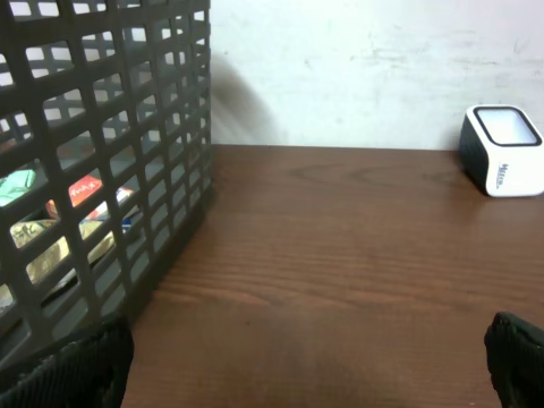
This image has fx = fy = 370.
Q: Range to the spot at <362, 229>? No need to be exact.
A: Depth: 41 cm.
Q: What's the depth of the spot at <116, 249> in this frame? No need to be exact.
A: Depth: 26 cm.
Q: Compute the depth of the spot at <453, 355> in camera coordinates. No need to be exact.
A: Approximately 27 cm.
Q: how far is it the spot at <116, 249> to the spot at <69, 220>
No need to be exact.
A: The distance is about 6 cm.
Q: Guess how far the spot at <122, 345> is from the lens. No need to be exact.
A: Close to 10 cm.
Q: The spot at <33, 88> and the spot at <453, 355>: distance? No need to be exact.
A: It comes to 31 cm.
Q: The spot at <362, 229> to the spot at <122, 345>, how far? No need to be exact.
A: About 34 cm, straight-line.
